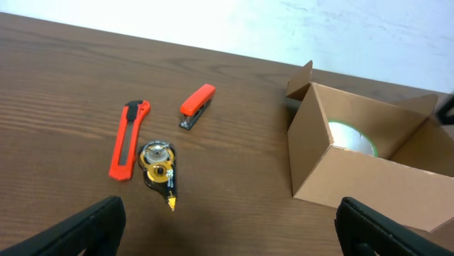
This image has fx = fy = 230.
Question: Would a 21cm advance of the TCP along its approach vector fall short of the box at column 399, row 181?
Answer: No

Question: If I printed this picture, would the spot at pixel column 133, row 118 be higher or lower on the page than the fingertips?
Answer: Higher

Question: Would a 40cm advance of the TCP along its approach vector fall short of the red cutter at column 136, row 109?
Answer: No

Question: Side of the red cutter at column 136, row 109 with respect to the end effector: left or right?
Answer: Left

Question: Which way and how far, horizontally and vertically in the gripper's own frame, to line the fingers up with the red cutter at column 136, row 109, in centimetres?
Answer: 14cm left; 5cm down

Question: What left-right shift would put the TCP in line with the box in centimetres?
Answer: 18cm right

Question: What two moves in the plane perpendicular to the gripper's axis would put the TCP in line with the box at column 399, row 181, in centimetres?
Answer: 18cm right; 9cm down

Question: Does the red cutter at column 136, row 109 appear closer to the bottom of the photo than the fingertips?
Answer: No

